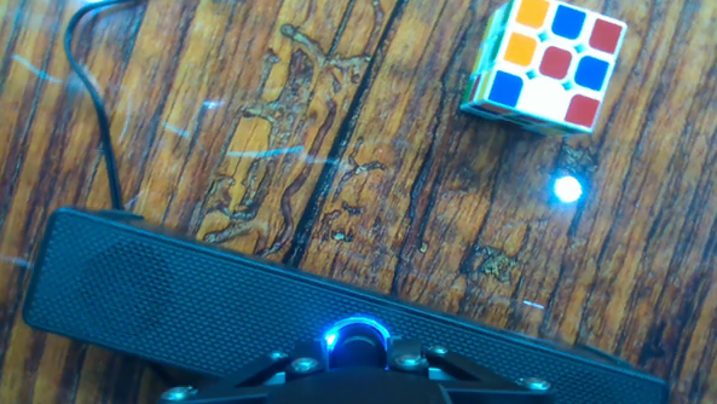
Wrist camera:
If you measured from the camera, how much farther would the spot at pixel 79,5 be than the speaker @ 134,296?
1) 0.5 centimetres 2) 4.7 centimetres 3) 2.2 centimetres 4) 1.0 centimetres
2

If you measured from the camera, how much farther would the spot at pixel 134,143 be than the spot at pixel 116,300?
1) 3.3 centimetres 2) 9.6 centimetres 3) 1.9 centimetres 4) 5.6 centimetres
4

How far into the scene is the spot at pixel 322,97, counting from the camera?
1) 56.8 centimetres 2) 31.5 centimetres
2

